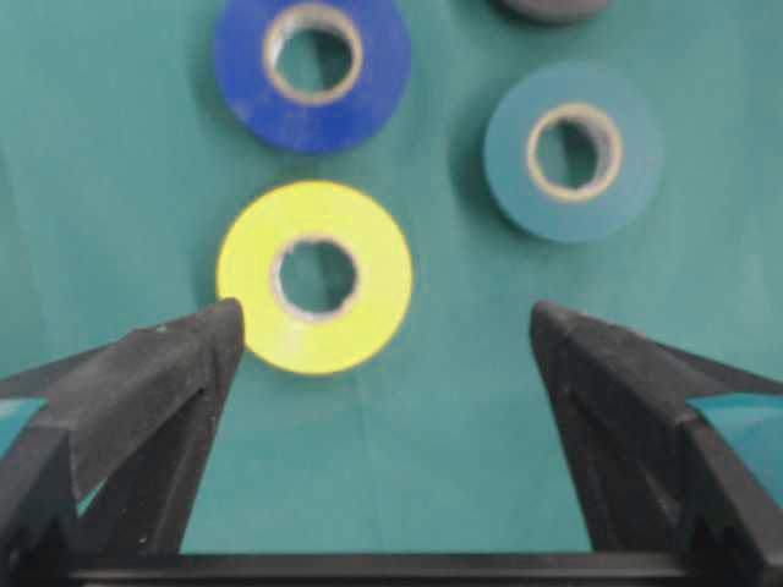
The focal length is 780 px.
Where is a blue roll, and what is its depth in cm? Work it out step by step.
Pixel: (327, 121)
Endpoints: (218, 76), (408, 76)
Size in pixels = 408 - 218 = 190 px
True size ≈ 7.3 cm
Distance = focal length · true size / size in pixels = 780 · 7.3 / 190 = 30.0 cm
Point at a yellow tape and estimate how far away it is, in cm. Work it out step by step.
Pixel: (306, 343)
Endpoints: (269, 194), (365, 358)
Size in pixels = √((365 - 269)² + (358 - 194)²) = 190 px
True size ≈ 7.4 cm
Distance = focal length · true size / size in pixels = 780 · 7.4 / 190 = 30.4 cm
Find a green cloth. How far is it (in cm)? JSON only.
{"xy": [425, 449], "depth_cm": 32.8}
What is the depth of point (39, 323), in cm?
31.4
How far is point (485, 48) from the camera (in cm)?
31.9
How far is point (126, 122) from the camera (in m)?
0.31
